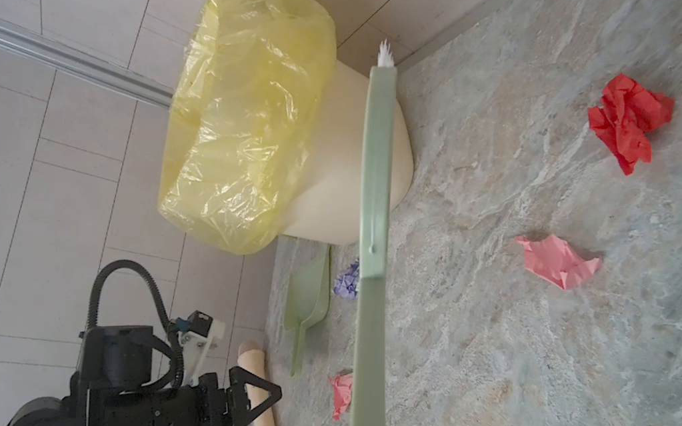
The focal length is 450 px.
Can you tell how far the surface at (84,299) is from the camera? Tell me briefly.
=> The surface at (84,299) is at a depth of 79 cm.
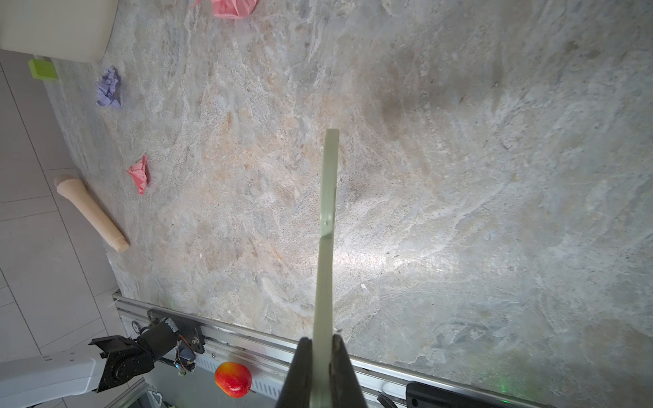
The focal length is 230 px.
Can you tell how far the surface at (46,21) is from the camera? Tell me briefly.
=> The surface at (46,21) is at a depth of 31 cm.
